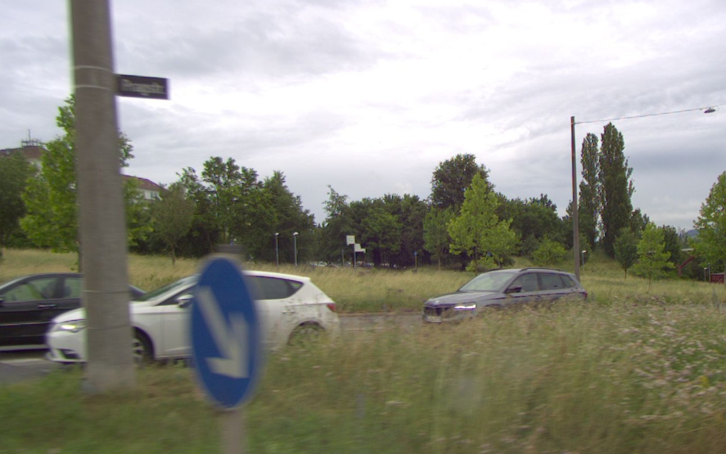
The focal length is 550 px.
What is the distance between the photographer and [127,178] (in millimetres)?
23271

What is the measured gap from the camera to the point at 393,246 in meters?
73.2

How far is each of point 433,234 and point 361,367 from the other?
51807mm

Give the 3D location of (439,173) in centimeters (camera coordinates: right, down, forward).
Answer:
(970, -643, 6967)

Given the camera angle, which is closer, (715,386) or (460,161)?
(715,386)

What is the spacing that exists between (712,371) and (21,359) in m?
10.3

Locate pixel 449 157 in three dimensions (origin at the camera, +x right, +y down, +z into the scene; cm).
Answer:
(1113, -838, 7043)

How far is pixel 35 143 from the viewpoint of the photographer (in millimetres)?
22825

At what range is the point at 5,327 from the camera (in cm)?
992

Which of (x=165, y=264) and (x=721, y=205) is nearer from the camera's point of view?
(x=165, y=264)

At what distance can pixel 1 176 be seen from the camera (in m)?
36.5

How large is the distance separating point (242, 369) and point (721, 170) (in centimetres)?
6096

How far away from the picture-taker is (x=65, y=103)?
5.48 metres

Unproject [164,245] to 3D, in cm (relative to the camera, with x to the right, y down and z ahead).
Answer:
(-81, 8, 237)

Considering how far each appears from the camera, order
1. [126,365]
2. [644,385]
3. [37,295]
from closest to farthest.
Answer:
1. [644,385]
2. [126,365]
3. [37,295]

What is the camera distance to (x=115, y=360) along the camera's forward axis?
17.3ft

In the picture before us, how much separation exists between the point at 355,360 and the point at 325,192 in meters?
69.8

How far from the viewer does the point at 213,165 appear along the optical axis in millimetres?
63461

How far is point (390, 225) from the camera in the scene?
7885cm

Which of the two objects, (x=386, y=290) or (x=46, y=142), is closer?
(x=46, y=142)

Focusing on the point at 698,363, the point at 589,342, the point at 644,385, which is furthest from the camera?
the point at 589,342

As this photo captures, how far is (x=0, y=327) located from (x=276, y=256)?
179ft

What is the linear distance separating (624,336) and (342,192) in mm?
70142
